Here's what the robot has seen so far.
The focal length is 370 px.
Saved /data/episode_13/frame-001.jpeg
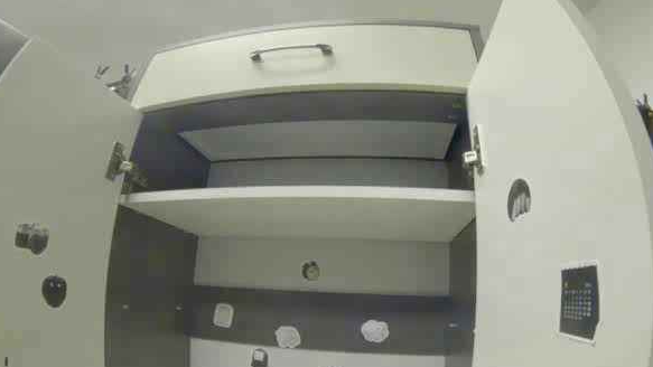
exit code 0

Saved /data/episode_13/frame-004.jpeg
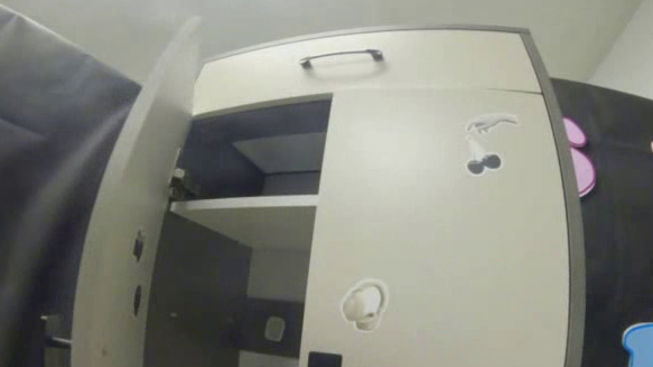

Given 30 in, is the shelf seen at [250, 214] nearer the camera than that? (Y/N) Y
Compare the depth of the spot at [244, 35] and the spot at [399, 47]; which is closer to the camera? The spot at [399, 47] sits closer.
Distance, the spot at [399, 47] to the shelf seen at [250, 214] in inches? Roughly 11.7 in in a straight line.
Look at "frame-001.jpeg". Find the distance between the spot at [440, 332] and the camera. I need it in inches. Somewhere near 20.1 in.
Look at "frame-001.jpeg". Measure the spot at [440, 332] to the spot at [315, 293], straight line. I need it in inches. Straight line: 8.8 in.
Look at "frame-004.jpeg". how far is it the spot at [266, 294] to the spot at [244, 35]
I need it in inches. Looks like 53.8 in.
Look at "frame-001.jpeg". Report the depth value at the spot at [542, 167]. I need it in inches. Looks like 7.5 in.
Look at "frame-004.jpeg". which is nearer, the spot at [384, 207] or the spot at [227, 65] The spot at [384, 207] sits closer.
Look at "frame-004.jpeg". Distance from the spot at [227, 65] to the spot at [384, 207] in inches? Around 13.9 in, point to point.
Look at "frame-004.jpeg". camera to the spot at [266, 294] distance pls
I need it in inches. Close to 23.8 in.
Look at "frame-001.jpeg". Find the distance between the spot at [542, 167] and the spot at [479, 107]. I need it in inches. Best guess: 6.4 in.
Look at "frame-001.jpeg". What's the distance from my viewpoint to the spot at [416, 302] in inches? I'd say 21.2 in.
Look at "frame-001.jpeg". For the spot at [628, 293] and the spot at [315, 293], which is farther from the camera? The spot at [315, 293] is the more distant one.
